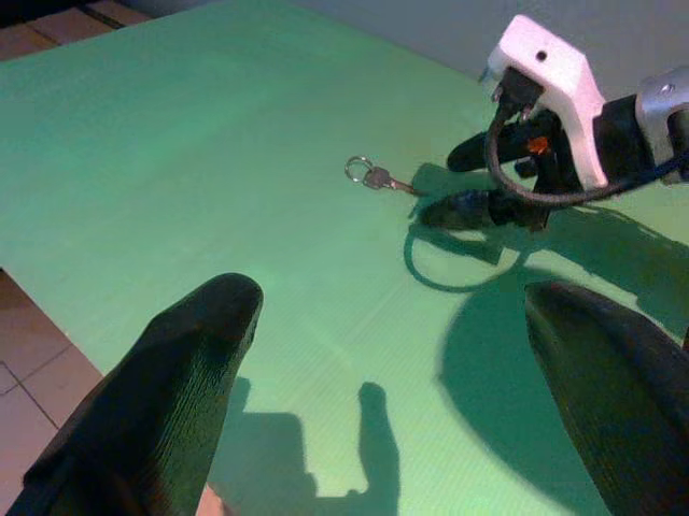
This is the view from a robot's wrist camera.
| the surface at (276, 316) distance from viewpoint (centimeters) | 25 |
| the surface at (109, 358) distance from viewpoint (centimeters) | 22 |
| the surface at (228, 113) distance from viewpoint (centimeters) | 37 |
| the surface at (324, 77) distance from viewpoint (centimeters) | 41 |
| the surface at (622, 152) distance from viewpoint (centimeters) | 22 |
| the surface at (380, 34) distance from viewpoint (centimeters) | 49 |
